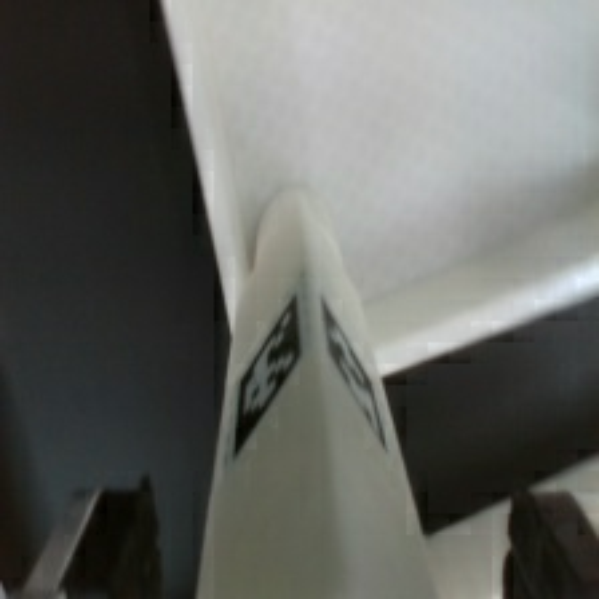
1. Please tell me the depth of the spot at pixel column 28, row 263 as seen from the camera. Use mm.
173
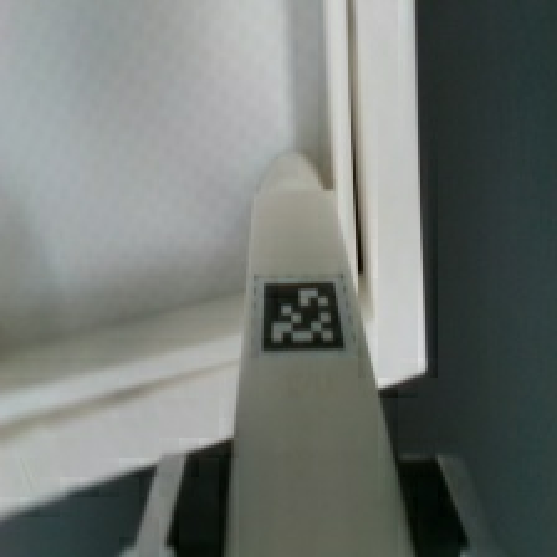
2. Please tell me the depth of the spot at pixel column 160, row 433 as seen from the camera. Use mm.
177
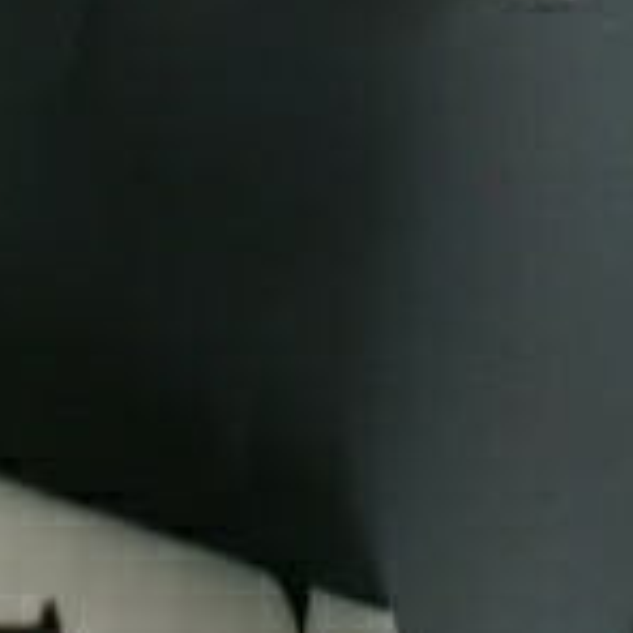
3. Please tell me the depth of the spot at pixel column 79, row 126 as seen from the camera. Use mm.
135
